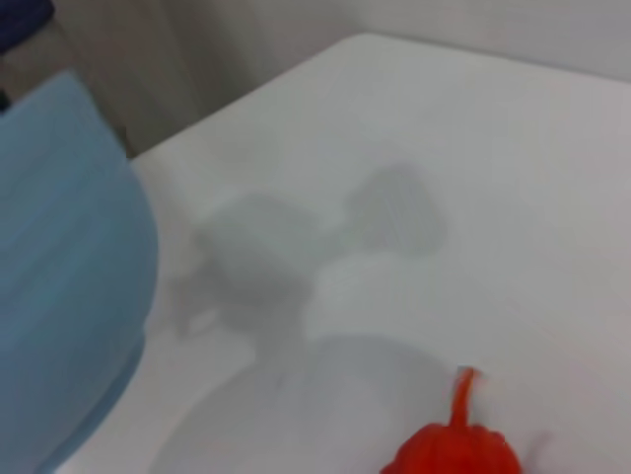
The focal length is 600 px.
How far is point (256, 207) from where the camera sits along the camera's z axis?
1.368ft

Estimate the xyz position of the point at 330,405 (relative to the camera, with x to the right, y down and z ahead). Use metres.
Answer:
(0.004, 0.073, 0.261)

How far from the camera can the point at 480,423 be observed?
0.23 metres

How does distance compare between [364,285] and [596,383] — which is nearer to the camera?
[596,383]

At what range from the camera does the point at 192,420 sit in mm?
283

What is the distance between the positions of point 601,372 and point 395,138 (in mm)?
238

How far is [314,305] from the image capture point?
316 mm

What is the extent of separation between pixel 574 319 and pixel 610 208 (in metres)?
0.08

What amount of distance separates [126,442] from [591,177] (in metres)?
0.27

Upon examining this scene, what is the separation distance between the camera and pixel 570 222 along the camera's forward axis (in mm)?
300

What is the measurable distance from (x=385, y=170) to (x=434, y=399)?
0.616 feet

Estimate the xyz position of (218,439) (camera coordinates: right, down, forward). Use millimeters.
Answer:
(-46, 90, 268)

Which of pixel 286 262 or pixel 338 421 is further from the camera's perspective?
pixel 286 262

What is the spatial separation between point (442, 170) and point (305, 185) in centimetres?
9.8

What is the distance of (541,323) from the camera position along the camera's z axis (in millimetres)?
258

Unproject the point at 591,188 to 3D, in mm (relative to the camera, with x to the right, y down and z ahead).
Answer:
(141, -26, 316)

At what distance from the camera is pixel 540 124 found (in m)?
0.38

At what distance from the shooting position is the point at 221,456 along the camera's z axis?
0.26 meters

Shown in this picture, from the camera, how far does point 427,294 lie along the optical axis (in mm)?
294

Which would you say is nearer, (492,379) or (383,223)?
(492,379)

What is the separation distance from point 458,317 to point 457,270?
0.03m
